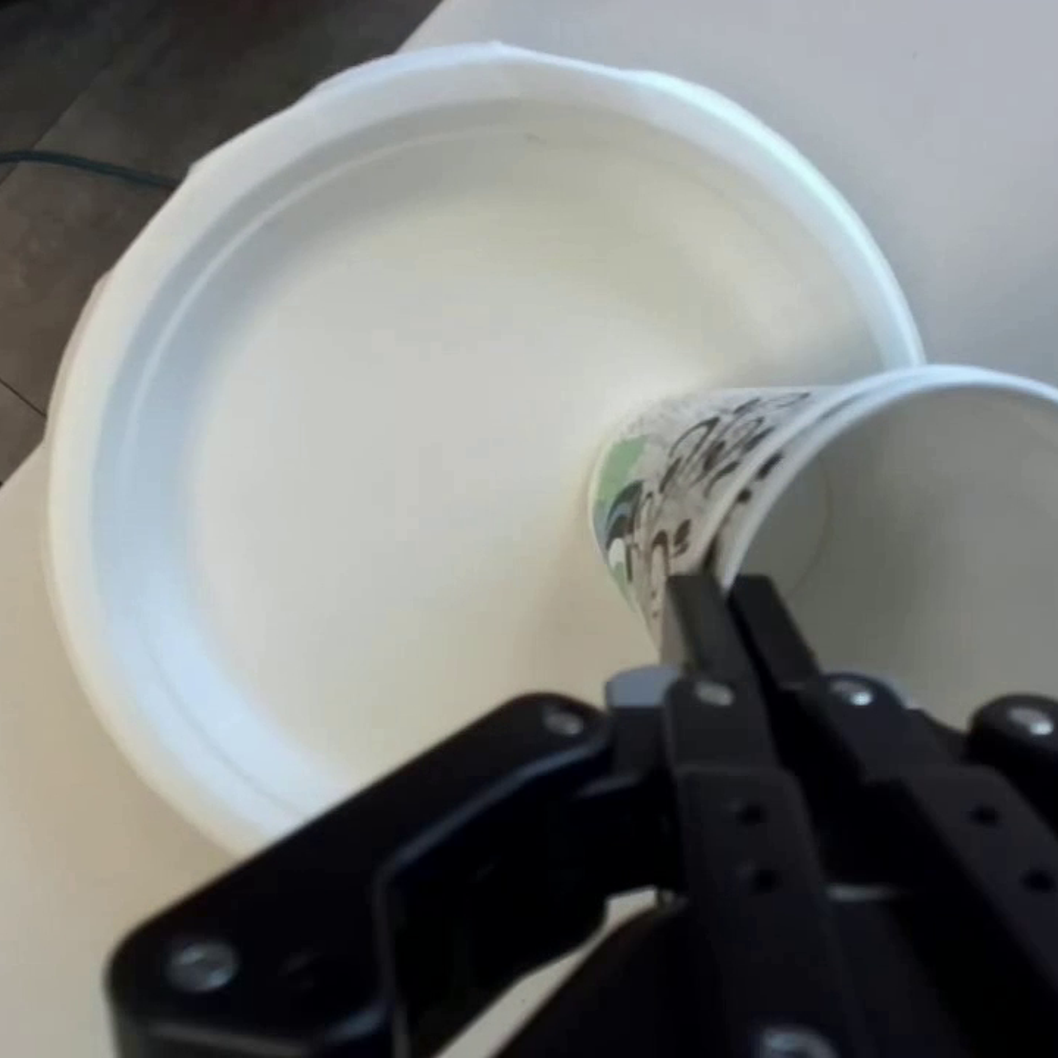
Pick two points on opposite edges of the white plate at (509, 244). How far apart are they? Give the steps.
Real span: about 21.1 cm
Edges: (121, 745), (712, 93)
Span in the image = sqrt((712 - 121)^2 + (745 - 93)^2) = 880 px
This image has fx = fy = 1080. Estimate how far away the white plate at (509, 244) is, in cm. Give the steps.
Distance = focal length * real span / span in the image = 1080 * 21.1 / 880 = 25.9 cm
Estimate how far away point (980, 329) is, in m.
0.297
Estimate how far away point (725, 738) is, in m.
0.117
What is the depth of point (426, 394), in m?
0.274
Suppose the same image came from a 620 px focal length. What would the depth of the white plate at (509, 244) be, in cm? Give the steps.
Distance = focal length * real span / span in the image = 620 * 21.1 / 880 = 14.9 cm
